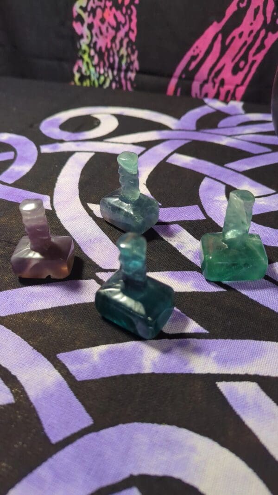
The fluorite crystal hammer located at column 135, row 292 — how wide is it in reality, in cm?
=> 3.6
Judging by the image, how wide do you think the purple fluorite hammer located at column 41, row 247 is, in cm?
=> 3.3
distance camera the fluorite crystal hammer located at column 135, row 292
In cm, please.
=> 28.4
